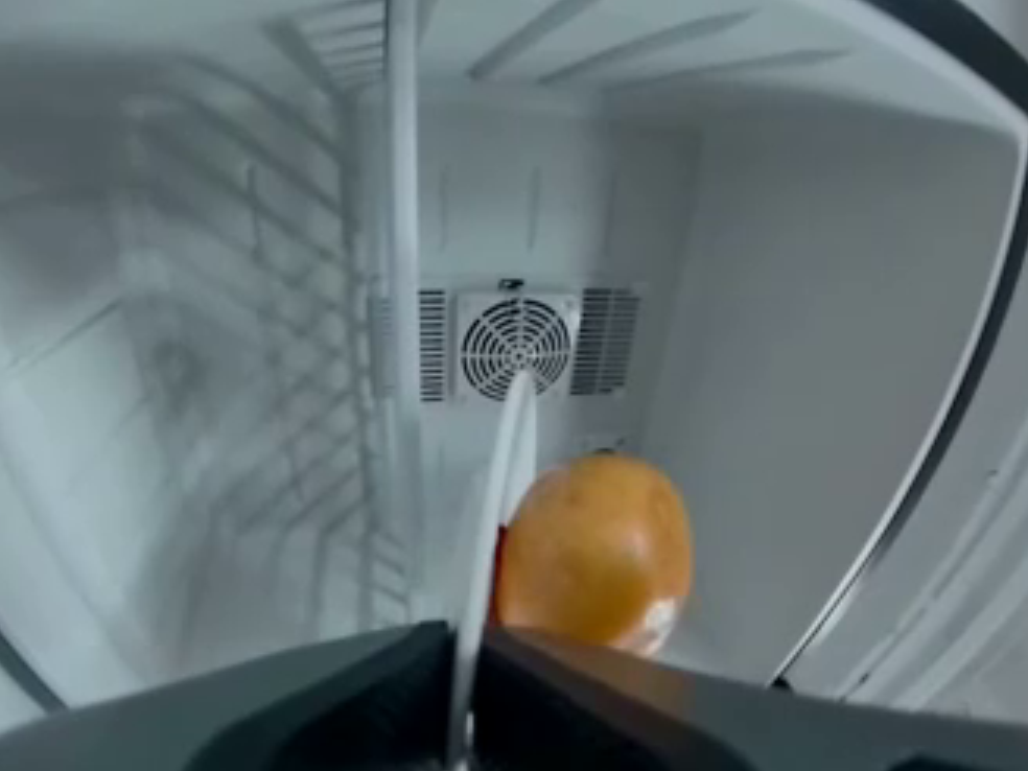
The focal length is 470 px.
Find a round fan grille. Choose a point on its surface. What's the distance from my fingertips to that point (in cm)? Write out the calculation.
Where the fingertips would meet: at (501, 611), depth ~ 11.0 cm
Round fan grille: at (515, 336), depth ~ 33.4 cm
Forward = object depth - fingertip depth = 33.4 - 11.0 = 22.4 cm
Right of the fingertips ~ 2.5 cm
Down from the fingertips ~ -9.4 cm
Distance = sqrt(forward**2 + right**2 + down**2) = sqrt(22.4**2 + 2.5**2 + (-9.4)**2) = 24.4 cm
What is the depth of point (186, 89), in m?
0.20
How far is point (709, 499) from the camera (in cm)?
32.9
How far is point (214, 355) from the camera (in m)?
0.31
